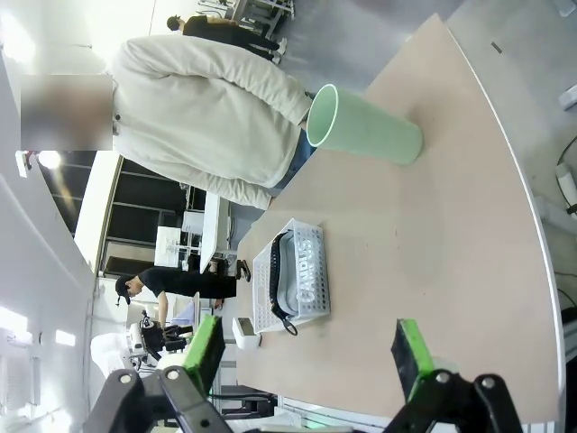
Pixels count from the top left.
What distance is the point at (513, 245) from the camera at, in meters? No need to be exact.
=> 0.28 m
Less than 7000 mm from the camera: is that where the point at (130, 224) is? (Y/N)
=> Y
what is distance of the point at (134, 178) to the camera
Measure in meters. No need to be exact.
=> 4.80 m
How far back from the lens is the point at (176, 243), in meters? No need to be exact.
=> 4.47 m
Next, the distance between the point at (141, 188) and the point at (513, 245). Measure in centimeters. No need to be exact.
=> 523 cm
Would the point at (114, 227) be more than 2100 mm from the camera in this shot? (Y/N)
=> Y
